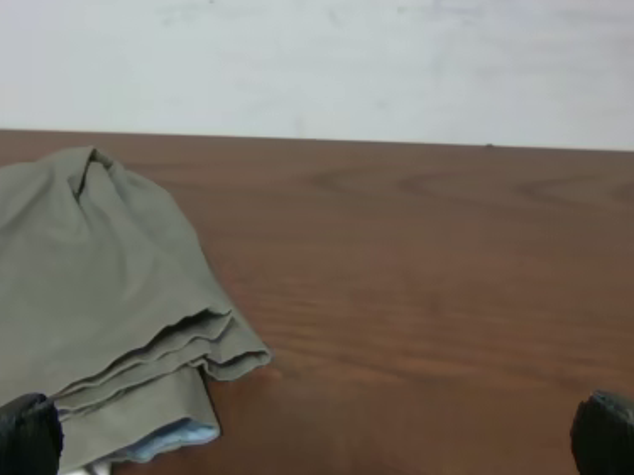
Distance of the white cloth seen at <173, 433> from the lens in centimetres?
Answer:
27.1 centimeters
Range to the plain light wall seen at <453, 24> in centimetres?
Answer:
53.7 centimeters
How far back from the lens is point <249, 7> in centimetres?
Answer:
54.7 centimeters
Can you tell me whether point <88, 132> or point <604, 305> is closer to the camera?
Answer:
point <604, 305>
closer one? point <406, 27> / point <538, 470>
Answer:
point <538, 470>
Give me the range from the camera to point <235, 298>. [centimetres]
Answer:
38.1 centimeters
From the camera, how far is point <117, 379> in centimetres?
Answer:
26.7 centimeters
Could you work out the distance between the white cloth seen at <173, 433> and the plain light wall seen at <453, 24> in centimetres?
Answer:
45.6 centimeters
